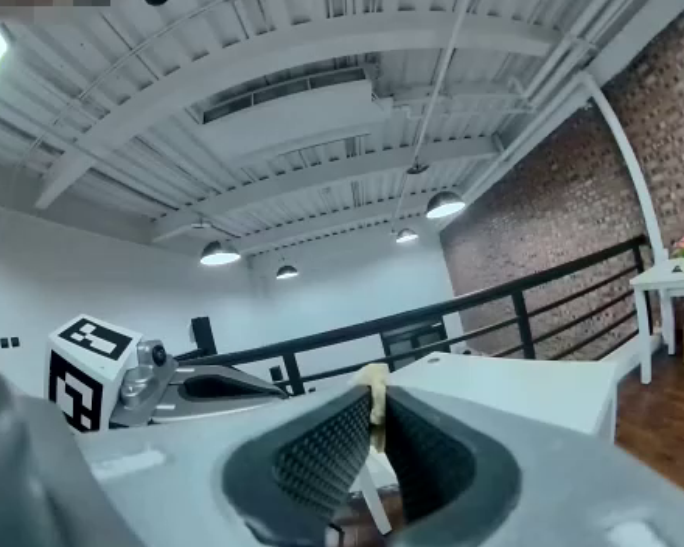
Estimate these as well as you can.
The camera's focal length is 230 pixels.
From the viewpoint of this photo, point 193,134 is 199 centimeters away.
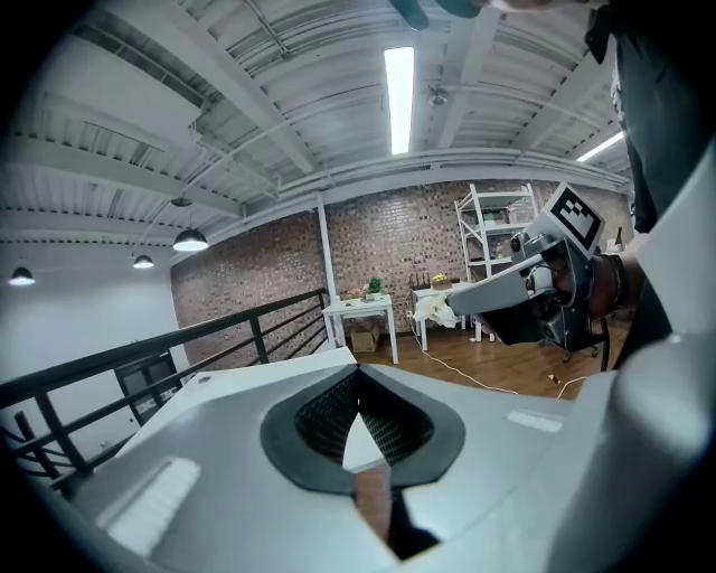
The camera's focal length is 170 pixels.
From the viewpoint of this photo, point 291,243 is 285 centimeters away.
